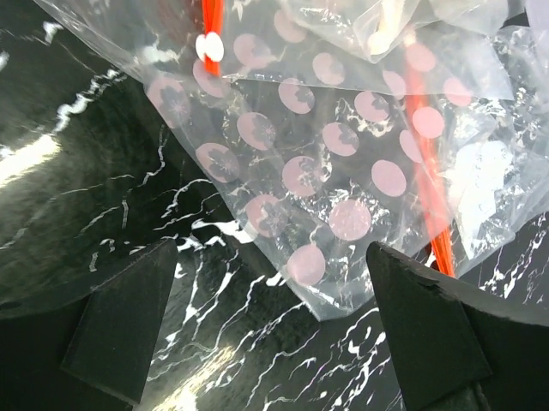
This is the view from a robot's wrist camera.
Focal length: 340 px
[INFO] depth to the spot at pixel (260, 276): 25.5 centimeters
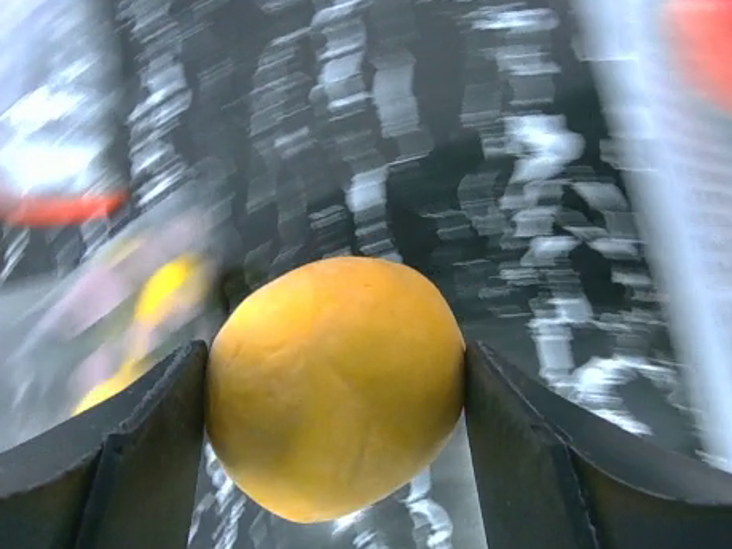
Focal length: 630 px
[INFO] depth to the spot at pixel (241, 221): 51.3 centimeters
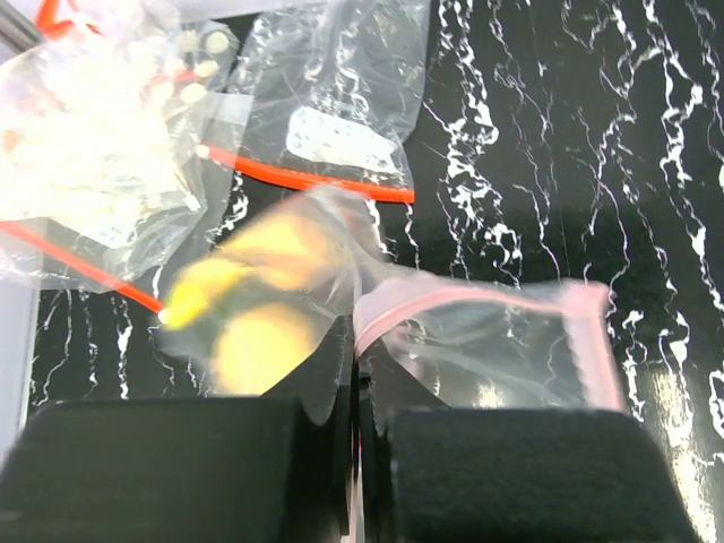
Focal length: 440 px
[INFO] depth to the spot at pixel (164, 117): 48.6 centimeters
